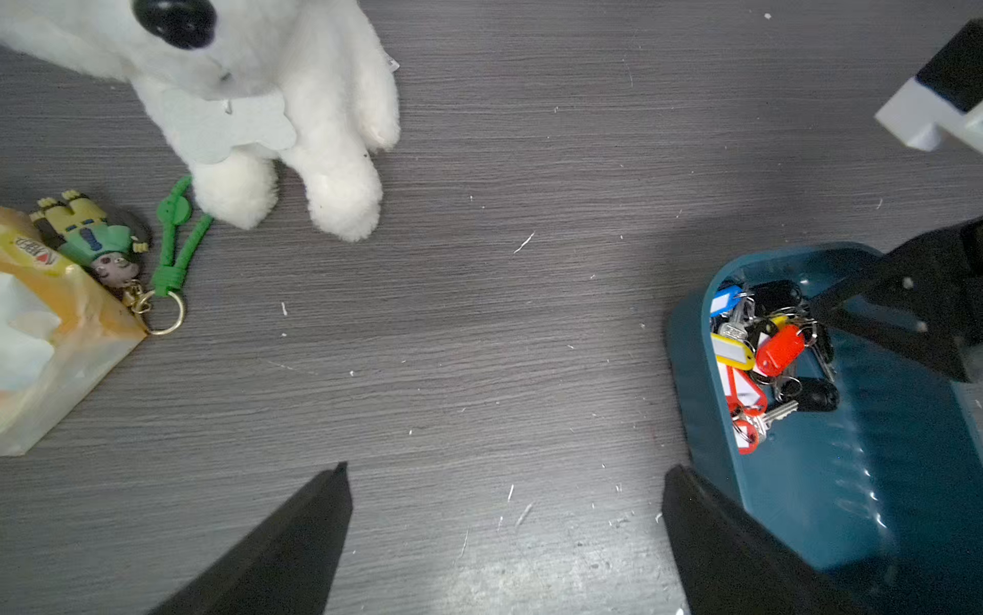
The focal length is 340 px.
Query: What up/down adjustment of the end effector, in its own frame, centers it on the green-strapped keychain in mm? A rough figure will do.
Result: Should be 27 mm up.
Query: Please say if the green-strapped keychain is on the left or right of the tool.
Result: Left.
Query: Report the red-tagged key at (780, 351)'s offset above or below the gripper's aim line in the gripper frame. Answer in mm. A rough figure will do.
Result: The gripper's vertical error to the red-tagged key at (780, 351), expressed in its own frame, is 66 mm down.
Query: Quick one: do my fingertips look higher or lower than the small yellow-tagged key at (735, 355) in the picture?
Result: In the picture, the fingertips appear lower than the small yellow-tagged key at (735, 355).
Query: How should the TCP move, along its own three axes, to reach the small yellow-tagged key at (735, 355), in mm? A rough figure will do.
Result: The gripper should go 183 mm to the right, 69 mm down and 155 mm forward.
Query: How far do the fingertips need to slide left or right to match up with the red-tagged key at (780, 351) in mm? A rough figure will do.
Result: Probably 216 mm to the right.
